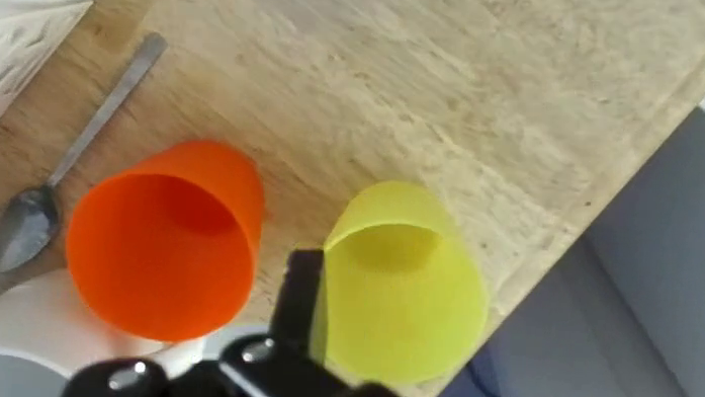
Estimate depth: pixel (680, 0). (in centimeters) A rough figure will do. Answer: ~34 cm
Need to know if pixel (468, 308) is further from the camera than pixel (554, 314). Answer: Nope
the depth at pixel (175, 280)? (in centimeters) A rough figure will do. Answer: ~35 cm
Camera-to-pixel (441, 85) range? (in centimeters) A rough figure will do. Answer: ~36 cm
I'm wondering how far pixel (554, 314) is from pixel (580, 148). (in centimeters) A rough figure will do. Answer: ~59 cm
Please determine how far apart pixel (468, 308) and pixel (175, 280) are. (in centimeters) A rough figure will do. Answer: ~14 cm
